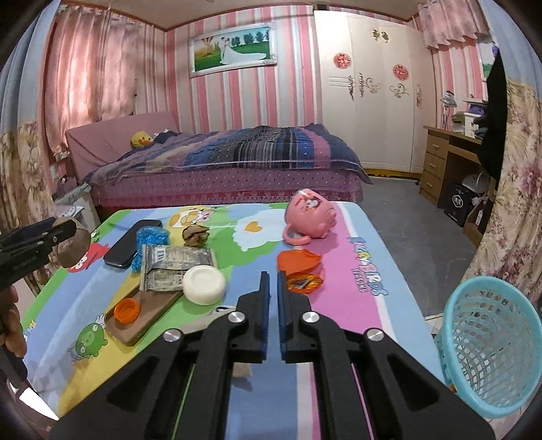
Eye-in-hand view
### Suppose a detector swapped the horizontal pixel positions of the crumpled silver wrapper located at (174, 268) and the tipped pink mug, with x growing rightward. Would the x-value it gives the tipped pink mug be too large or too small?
too small

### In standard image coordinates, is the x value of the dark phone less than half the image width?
yes

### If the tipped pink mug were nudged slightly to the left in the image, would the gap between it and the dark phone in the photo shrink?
yes

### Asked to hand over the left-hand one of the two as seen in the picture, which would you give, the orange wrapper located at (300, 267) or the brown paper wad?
the brown paper wad

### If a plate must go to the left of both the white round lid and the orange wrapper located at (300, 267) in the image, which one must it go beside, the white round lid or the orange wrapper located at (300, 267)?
the white round lid

